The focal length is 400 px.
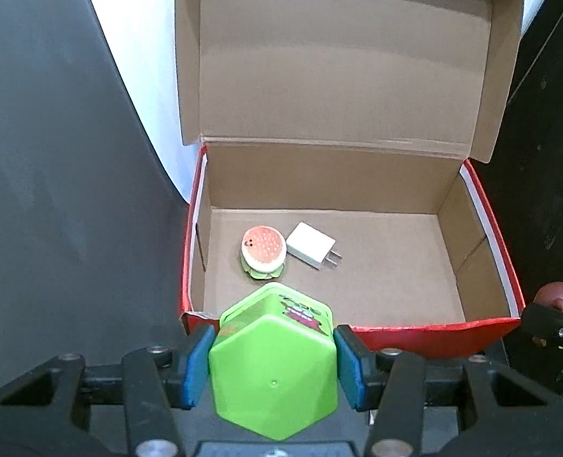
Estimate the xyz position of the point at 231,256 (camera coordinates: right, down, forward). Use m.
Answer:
(-0.054, 0.030, 0.430)

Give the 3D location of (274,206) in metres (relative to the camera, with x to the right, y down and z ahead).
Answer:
(-0.009, -0.026, 0.471)

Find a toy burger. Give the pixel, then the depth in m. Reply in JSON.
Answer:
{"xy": [261, 252], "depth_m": 0.395}

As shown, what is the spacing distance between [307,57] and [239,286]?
237 mm

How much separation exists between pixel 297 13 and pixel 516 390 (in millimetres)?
343

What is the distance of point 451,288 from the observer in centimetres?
42.3

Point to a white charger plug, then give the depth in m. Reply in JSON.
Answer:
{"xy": [311, 245], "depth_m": 0.422}

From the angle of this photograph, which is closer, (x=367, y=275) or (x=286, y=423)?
(x=286, y=423)

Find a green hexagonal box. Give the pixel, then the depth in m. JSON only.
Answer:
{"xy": [274, 373], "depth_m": 0.121}

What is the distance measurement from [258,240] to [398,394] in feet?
1.07

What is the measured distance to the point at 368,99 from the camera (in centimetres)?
36.7

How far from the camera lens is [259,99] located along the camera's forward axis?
0.38m

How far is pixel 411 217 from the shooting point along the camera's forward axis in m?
0.48

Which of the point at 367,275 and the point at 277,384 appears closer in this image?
the point at 277,384

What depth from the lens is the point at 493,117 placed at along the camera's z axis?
1.063 ft

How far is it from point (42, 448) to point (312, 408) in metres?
0.09

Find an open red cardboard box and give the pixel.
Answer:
(414, 336)

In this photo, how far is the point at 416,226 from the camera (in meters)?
0.47

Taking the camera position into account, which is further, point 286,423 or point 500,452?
point 286,423

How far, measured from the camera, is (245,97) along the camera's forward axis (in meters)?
0.38

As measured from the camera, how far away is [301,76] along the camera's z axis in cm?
36.3
